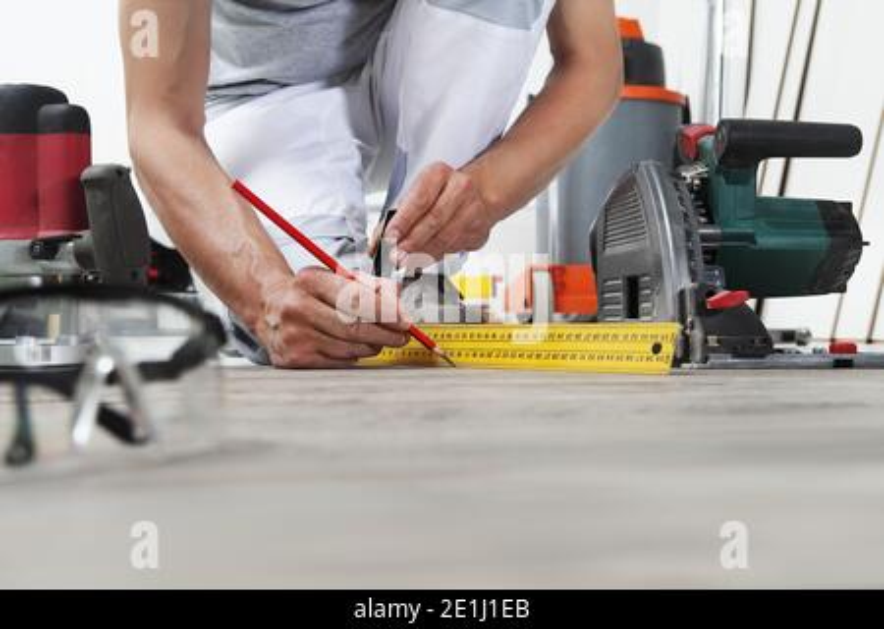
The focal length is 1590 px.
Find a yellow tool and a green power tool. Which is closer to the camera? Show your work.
Yellow tool: at (551, 346), depth ≈ 103.7 cm
Green power tool: at (723, 238), depth ≈ 116.3 cm
Comparison: 103.7 < 116.3
Closer: yellow tool
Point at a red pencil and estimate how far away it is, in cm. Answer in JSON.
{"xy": [325, 258], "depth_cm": 103.3}
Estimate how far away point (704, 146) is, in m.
1.20
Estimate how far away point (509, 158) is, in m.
1.21
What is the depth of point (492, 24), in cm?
125.2
